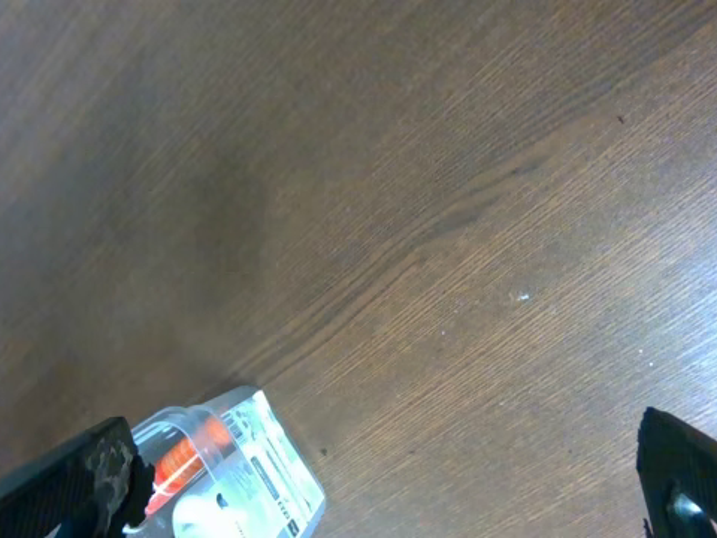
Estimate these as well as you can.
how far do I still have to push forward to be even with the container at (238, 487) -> 13.5 centimetres
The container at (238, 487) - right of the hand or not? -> No
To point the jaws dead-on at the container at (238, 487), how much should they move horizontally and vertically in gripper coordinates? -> Left 7.8 centimetres; down 16.8 centimetres
